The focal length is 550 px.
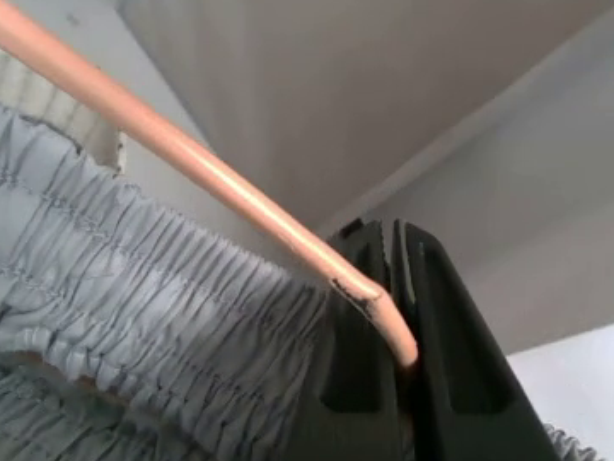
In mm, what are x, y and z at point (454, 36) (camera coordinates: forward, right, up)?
(1033, 278, 363)

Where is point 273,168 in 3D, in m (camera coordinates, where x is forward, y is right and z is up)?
(1.456, -0.084, 0.161)

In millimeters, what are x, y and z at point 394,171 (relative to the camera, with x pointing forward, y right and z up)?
(1218, 195, 130)

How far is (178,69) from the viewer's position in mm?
1570

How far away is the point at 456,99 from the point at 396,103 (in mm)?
137

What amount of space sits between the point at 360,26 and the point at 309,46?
5.87 inches

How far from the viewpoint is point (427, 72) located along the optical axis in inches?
43.06

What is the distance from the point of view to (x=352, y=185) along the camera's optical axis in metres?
1.306

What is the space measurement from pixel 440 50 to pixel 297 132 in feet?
1.406

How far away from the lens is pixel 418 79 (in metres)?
1.112

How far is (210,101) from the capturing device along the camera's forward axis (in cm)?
152.9

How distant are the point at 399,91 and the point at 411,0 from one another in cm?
17.3

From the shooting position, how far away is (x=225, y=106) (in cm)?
149.8

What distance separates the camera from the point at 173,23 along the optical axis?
5.023 ft

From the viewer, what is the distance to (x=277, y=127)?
1.403 meters

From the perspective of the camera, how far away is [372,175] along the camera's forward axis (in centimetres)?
125.8
